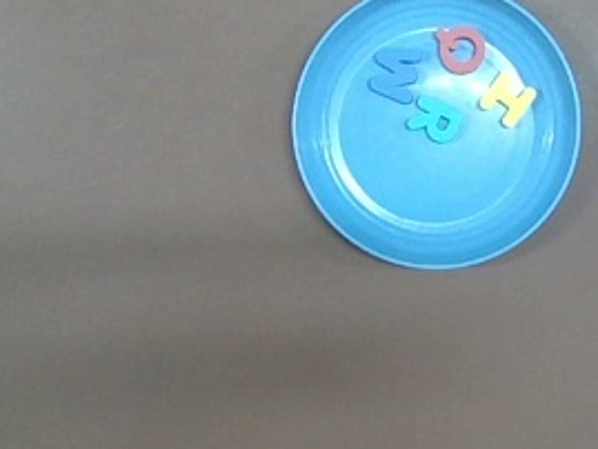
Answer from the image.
Estimate the distance between the camera and the blue plate @ (432, 194). Tell me briefly. The blue plate @ (432, 194) sits about 607 mm away.
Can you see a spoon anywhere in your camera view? No, there is no spoon in view.
Is point (372, 132) nearer than 1000 mm to the camera or not? yes
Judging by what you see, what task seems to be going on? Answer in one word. Sorting
Does point (281, 356) lie beyond 1000 mm of the camera? no
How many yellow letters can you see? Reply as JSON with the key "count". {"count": 1}
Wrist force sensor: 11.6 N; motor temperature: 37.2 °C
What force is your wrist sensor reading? 11.6 N
